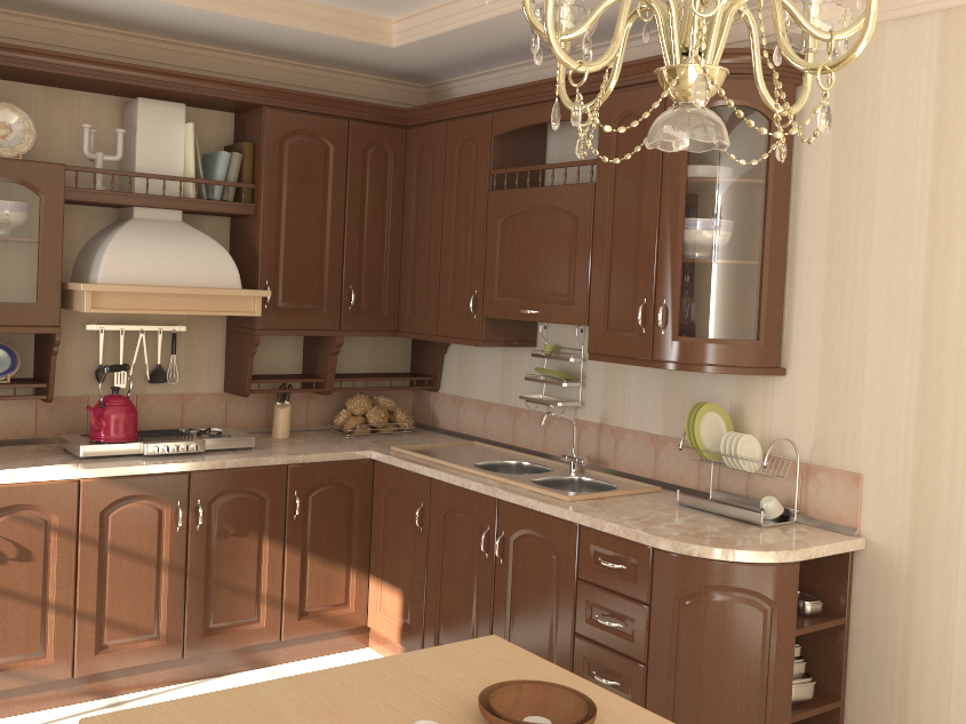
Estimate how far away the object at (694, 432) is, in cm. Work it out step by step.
Edge pixels: (701, 401), (699, 456)
Real span ≈ 18.4 cm
Span in the image = sqrt((701 - 699)^2 + (456 - 401)^2) = 55 px
Focal length ≈ 1010 px
Distance from the camera = focal length * real span / span in the image = 1010 * 18.4 / 55 = 337.9 cm
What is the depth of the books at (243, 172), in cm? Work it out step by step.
Edge pixels: (238, 142), (249, 202)
Real span ≈ 26.0 cm
Span in the image = sqrt((249 - 238)^2 + (202 - 142)^2) = 61 px
Distance from the camera = focal length * real span / span in the image = 1010 * 26.0 / 61 = 430.5 cm
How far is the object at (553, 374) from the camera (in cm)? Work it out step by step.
Edge pixels: (534, 369), (576, 379)
Real span ≈ 17.4 cm
Span in the image = sqrt((576 - 534)^2 + (379 - 369)^2) = 43 px
Distance from the camera = focal length * real span / span in the image = 1010 * 17.4 / 43 = 408.7 cm
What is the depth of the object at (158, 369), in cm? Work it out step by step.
Edge pixels: (160, 329), (159, 383)
Real span ≈ 22.6 cm
Span in the image = sqrt((160 - 159)^2 + (383 - 329)^2) = 54 px
Distance from the camera = focal length * real span / span in the image = 1010 * 22.6 / 54 = 422.7 cm
